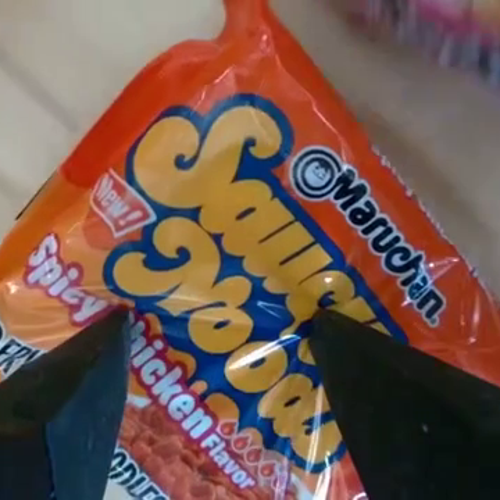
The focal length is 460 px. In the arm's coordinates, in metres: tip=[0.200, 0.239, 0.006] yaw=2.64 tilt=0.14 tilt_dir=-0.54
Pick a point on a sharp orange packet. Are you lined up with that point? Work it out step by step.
Sharp orange packet: pixel (259, 278)
Where the gripper would land: (234, 326)
Gap right in the picture ≈ 0.005 m
Gap up in the picture ≈ 0.015 m
Picture right, in the arm's axes = (cos(yaw), sin(yaw)) = (cos(2.64), sin(2.64)) = (-0.877, 0.481)
Picture up, in the arm's axes = (-sin(yaw), cos(yaw)) = (-0.481, -0.877)
Move = gap right × picture right + gap up × picture up = 0.005 × (-0.877, 0.481) + 0.015 × (-0.481, -0.877) = (-0.012, -0.011) m
New position = tip + move = (0.200, 0.239) + (-0.012, -0.011) = (0.188, 0.228) m
Length of the move = √((-0.012)² + (-0.011)²) = 0.016 m
Lined up (within 0.02 m)? 0.016 < 0.02, so yes
